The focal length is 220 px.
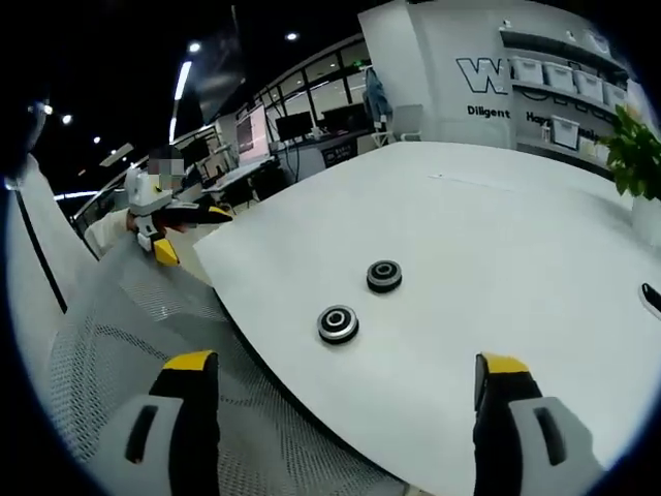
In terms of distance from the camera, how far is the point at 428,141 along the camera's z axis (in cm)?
204.5

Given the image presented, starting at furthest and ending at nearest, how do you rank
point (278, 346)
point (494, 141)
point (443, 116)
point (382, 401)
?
1. point (443, 116)
2. point (494, 141)
3. point (278, 346)
4. point (382, 401)

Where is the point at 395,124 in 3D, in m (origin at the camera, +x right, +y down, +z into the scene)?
(0.636, -1.523, 2.205)

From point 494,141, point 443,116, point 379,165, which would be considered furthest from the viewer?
point 443,116

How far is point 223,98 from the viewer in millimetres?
579

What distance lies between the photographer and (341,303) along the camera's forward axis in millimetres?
258

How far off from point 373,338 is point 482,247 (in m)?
0.208

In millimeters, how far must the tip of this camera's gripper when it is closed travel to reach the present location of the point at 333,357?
87

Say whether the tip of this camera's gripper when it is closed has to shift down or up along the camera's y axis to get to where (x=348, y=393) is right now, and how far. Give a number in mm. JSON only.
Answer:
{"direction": "down", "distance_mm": 62}

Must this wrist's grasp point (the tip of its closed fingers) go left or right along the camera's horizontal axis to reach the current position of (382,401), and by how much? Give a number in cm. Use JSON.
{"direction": "right", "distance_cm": 3.1}

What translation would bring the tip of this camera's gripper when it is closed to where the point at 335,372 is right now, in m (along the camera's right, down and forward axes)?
(-0.010, 0.051, 0.061)

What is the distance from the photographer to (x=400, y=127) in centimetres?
216.7

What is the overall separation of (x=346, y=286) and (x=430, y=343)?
5.10 inches

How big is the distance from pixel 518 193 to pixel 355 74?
3874 mm

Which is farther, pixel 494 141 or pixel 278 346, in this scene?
pixel 494 141

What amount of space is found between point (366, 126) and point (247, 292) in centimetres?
279.4

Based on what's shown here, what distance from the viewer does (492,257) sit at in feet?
0.821

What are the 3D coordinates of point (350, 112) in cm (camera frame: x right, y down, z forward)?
(14.6, -218.3, 286.9)

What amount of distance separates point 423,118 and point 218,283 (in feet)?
8.244

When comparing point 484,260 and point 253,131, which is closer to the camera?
point 484,260

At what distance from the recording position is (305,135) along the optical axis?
2.666 metres

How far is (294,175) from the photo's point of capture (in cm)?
253.0

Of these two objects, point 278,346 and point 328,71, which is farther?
point 328,71

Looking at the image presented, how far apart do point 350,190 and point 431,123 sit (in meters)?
2.098

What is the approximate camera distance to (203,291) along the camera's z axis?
33.2 cm

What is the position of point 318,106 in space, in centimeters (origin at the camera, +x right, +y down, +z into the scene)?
(-46.1, -299.9, 373.6)

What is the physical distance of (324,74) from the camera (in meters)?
3.159
